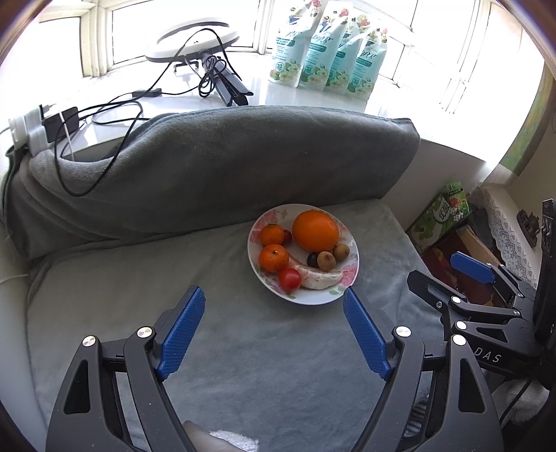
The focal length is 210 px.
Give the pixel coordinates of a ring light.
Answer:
[195,44]

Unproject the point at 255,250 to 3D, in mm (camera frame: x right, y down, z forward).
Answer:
(-27, 28, 317)

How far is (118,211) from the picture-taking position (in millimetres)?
244

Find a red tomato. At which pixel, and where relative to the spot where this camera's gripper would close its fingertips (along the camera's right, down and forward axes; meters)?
(289, 279), offset (0.021, 0.028, 0.146)

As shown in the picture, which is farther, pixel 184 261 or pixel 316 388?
pixel 184 261

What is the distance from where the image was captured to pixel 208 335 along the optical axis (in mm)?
255

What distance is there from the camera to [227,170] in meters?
0.264

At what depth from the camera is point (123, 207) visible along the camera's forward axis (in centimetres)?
24.0

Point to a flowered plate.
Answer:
(342, 293)

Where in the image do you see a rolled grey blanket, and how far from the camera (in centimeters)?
(215,166), 24.9 centimeters

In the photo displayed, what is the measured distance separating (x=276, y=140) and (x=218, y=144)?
2.98 inches

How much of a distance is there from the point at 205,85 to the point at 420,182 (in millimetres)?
596

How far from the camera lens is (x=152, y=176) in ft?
0.721

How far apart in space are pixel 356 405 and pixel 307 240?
0.265 m

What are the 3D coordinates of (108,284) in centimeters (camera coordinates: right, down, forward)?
(-26.6, 8.7, 26.1)

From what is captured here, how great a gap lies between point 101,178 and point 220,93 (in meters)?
0.192

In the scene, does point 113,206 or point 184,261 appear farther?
point 184,261

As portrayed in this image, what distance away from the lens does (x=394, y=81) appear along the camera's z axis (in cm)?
95.6

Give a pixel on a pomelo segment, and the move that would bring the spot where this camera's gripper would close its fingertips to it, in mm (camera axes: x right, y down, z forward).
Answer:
[318, 277], offset (63, 31, 161)

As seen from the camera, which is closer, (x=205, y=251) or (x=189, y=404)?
(x=189, y=404)

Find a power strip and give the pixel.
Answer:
[31, 128]

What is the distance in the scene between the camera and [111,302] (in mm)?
247

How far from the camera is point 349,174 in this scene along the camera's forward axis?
1.193ft
